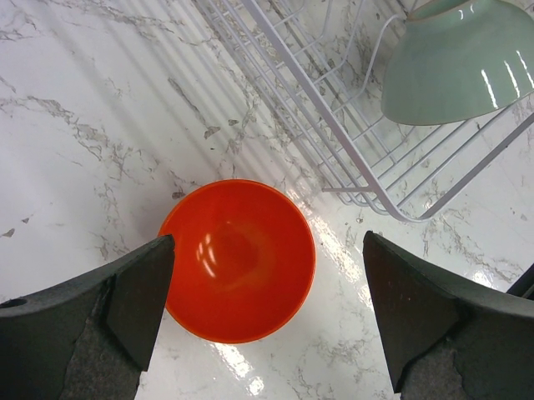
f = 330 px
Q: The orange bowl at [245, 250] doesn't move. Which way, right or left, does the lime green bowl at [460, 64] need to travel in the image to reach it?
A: left
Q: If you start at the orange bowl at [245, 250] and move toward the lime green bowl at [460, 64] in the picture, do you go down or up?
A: up
